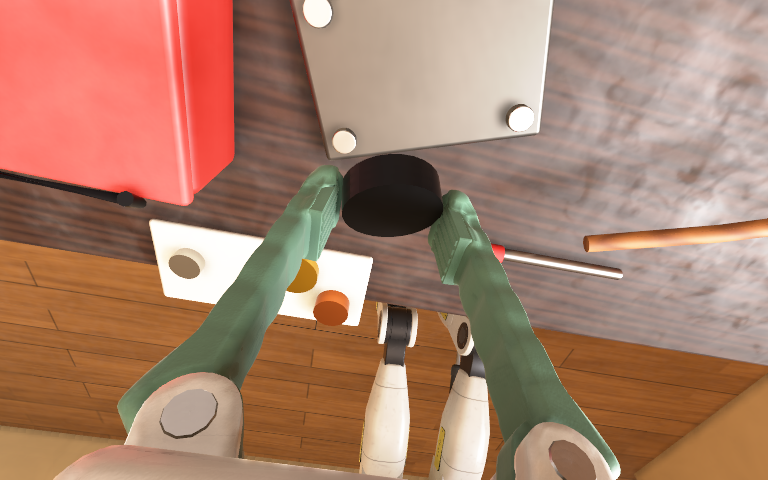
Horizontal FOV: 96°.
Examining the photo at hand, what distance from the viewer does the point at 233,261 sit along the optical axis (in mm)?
418

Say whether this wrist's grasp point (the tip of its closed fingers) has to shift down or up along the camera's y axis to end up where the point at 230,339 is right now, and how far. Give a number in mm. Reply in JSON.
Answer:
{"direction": "down", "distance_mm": 40}

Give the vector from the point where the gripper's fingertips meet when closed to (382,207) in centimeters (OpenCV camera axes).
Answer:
(-0.3, 0.1, -1.8)

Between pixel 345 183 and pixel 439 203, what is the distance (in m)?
0.044

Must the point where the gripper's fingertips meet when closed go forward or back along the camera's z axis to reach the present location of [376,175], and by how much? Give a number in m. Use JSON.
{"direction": "back", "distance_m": 0.030}

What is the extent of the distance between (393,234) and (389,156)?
0.048 metres

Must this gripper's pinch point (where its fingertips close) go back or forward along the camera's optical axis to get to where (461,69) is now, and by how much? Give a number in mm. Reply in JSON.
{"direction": "forward", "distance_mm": 109}

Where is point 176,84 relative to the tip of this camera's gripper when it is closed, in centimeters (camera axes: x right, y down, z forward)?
(-13.6, -8.5, 4.7)

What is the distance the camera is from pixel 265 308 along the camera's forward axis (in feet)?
0.335

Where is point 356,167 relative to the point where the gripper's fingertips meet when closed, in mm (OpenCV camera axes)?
(-14, -16, -23)

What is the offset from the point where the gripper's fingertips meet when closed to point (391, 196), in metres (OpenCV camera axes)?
(0.001, -0.003, -0.026)

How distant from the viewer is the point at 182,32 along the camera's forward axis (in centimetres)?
22.0

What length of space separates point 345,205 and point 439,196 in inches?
1.66

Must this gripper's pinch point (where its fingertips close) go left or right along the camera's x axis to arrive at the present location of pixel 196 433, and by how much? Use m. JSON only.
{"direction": "left", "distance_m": 0.035}

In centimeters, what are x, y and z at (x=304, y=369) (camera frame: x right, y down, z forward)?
(-40.4, 65.9, 175.5)

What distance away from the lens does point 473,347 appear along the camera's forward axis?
831 millimetres

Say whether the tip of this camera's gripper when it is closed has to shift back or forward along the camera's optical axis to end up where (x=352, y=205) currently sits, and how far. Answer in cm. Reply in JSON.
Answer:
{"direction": "back", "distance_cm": 2.1}

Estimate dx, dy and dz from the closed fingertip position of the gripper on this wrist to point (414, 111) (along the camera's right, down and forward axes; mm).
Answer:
(25, -97, 128)

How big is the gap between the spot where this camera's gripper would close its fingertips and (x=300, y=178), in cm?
21.6

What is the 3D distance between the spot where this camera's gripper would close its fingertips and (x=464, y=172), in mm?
206
